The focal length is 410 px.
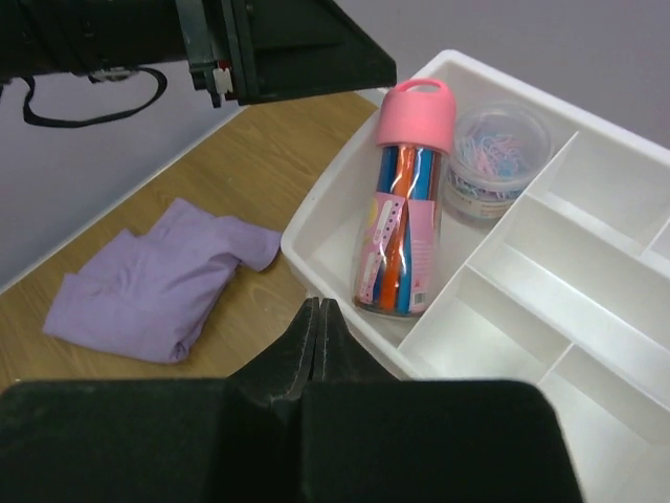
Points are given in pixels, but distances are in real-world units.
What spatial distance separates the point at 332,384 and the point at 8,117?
61.5cm

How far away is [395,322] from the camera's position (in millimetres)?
239

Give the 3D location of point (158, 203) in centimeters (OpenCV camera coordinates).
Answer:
(-25.7, -7.1, 58.6)

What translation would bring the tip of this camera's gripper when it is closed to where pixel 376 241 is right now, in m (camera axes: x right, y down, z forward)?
(0.027, -0.026, 0.074)

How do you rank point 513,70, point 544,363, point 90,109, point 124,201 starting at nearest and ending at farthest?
point 544,363 < point 513,70 < point 90,109 < point 124,201

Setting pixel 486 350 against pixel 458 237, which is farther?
pixel 458 237

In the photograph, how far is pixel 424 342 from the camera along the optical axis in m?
0.247

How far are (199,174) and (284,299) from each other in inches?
9.64

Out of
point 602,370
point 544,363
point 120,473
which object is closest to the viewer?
point 120,473

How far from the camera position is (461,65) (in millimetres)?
267

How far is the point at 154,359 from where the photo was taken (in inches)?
18.16

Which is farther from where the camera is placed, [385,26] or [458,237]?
[385,26]

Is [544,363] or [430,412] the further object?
[544,363]

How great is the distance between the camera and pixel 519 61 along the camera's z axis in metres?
0.428

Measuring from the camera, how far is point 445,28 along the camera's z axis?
475 mm

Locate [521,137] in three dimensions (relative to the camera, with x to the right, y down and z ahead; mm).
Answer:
(111, -70, 246)

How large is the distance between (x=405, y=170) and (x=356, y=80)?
5.2 cm

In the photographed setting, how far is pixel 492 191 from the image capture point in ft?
0.808

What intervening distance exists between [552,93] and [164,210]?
50.4 centimetres

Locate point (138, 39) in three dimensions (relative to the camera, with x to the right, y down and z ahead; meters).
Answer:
(-0.084, -0.090, 0.171)

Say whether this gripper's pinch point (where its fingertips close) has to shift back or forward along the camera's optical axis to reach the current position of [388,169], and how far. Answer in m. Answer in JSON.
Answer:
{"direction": "forward", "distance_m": 0.075}

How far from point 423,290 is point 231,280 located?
1.108 feet

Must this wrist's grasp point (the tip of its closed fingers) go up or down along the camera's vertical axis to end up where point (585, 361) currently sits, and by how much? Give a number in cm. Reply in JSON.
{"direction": "down", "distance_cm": 3.6}

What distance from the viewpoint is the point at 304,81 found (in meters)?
0.200

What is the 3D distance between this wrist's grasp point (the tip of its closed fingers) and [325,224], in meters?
0.125

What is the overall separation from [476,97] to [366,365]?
24.8 centimetres

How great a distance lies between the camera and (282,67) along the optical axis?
19.5 cm
